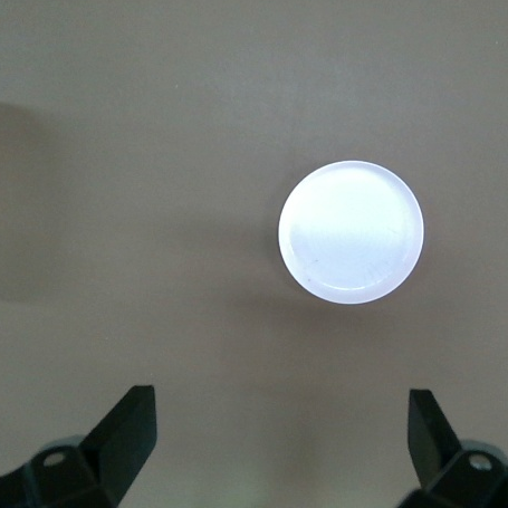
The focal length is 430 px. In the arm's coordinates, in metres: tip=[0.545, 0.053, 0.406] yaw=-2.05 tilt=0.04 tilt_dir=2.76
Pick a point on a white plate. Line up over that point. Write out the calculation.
White plate: pixel (352, 218)
Going straight down, the gripper lands at: (301, 239)
Gap right in the picture ≈ 0.067 m
Gap up in the picture ≈ 0.026 m
Picture right, in the arm's axes = (cos(yaw), sin(yaw)) = (cos(-2.05), sin(-2.05)) = (-0.461, -0.887)
Picture up, in the arm's axes = (-sin(yaw), cos(yaw)) = (0.887, -0.461)
Move = gap right × picture right + gap up × picture up = 0.067 × (-0.461, -0.887) + 0.026 × (0.887, -0.461) = (-0.008, -0.071) m
New position = tip + move = (0.545, 0.053) + (-0.008, -0.071) = (0.537, -0.018) m
Length of the move = √((-0.008)² + (-0.071)²) = 0.071 m
Lined up to begin with (within 0.02 m)? 0.071 ≥ 0.02, so no
